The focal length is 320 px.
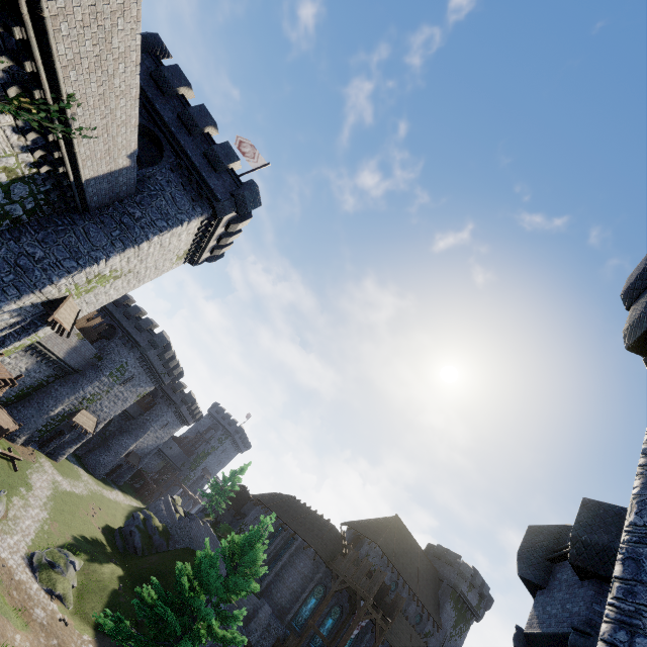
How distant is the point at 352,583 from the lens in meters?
28.3

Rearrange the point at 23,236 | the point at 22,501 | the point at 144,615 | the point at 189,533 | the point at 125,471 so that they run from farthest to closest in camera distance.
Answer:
the point at 125,471 > the point at 189,533 > the point at 22,501 > the point at 23,236 > the point at 144,615

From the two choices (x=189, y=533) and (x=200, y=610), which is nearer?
(x=200, y=610)

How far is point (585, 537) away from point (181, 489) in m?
77.4

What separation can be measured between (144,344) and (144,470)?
129ft

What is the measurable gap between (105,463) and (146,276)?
3945 centimetres

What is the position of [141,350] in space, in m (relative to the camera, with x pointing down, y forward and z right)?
(3.17, 38.31, -21.61)

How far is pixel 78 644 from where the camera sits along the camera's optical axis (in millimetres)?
19000

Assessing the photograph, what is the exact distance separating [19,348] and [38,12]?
2115cm

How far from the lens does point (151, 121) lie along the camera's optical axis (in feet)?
62.8

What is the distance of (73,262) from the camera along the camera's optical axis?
52.8 feet

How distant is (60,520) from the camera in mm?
29062

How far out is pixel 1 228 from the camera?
579 inches

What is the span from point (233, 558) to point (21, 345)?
19.0 meters

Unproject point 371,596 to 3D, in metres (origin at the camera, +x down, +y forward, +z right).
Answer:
(22.20, 26.27, 3.90)

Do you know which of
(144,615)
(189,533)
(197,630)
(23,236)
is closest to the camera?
(144,615)

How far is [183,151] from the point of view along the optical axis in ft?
63.6

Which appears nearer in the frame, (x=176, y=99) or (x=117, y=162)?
(x=117, y=162)

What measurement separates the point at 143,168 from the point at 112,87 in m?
9.40

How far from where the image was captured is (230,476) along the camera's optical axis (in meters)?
46.4

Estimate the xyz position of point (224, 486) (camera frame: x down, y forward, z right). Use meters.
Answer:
(23.53, 46.62, -14.21)

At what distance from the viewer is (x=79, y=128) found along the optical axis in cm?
1127

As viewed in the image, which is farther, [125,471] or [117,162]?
[125,471]
